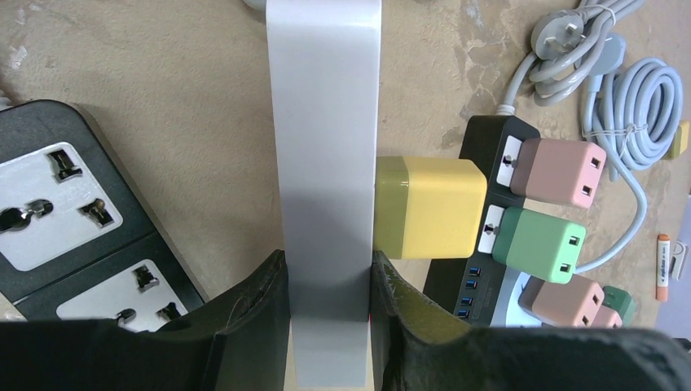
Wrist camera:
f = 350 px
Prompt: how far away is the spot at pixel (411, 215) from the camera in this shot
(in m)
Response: ~0.143 m

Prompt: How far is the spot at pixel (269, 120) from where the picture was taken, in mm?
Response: ~182 mm

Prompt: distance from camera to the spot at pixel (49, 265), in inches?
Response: ~4.7 in

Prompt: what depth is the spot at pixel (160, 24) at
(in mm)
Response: ~150 mm

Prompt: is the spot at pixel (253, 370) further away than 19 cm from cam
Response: no

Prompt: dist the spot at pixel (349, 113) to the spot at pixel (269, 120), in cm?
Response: ~9.4 cm

